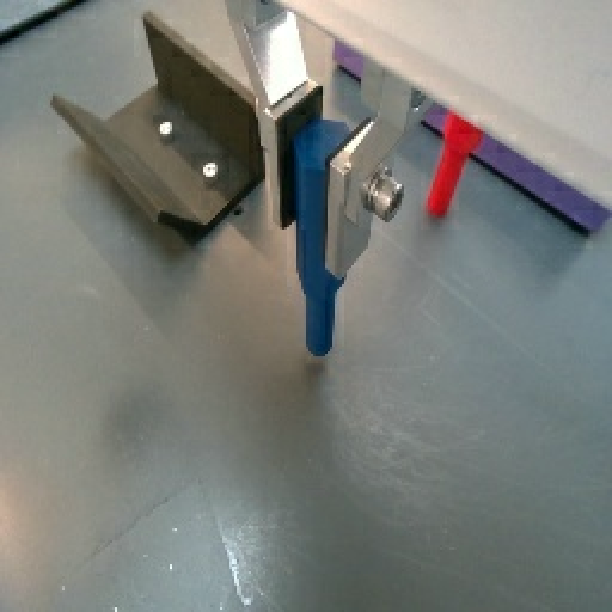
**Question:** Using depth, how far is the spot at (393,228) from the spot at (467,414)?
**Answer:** Approx. 10 centimeters.

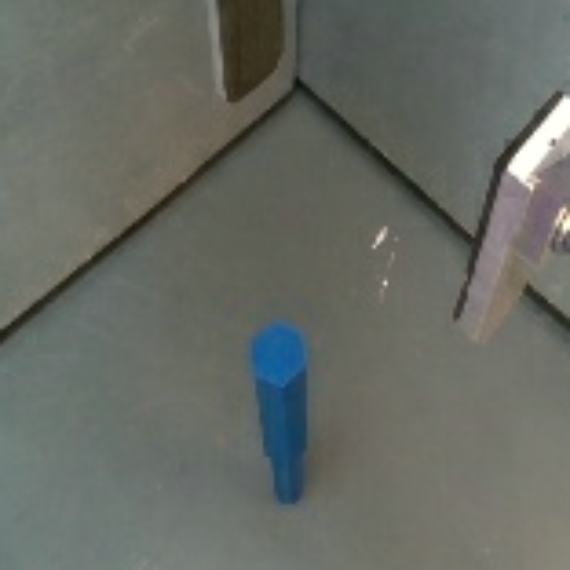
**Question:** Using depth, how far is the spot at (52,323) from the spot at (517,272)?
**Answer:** Approx. 30 centimeters.

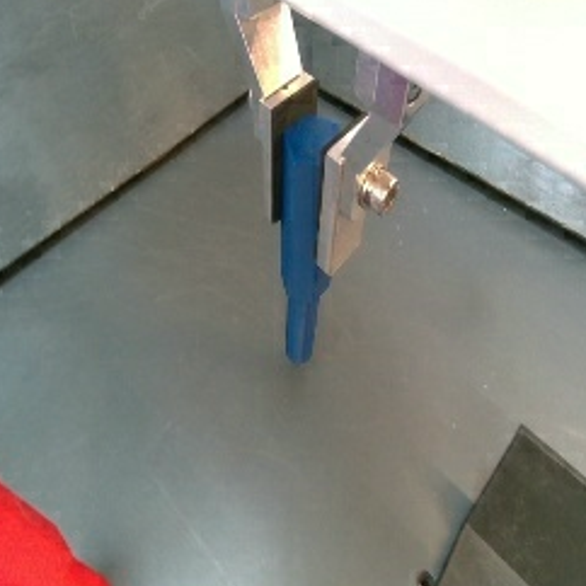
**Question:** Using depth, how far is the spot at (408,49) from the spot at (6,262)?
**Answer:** Approx. 27 centimeters.

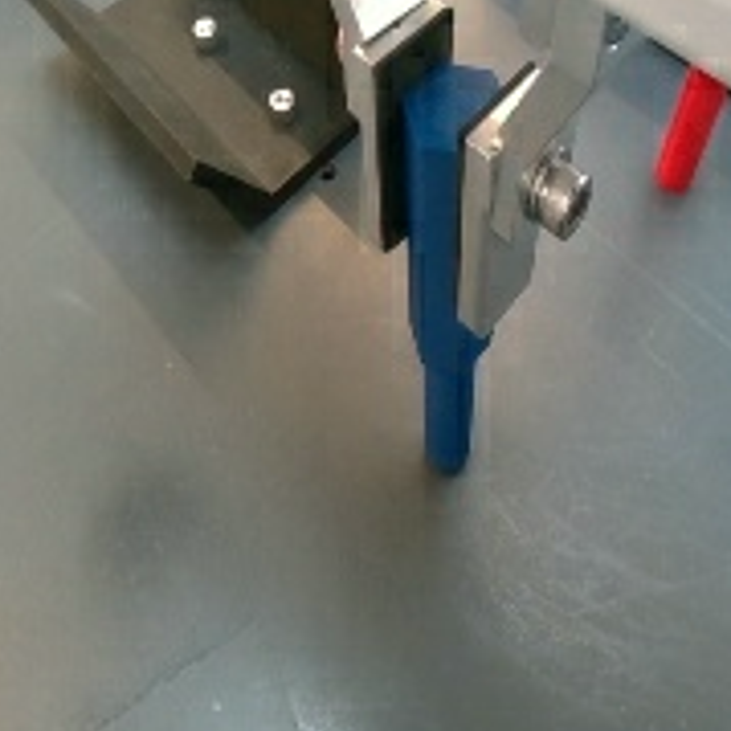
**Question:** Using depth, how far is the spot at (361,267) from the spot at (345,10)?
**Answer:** Approx. 12 centimeters.

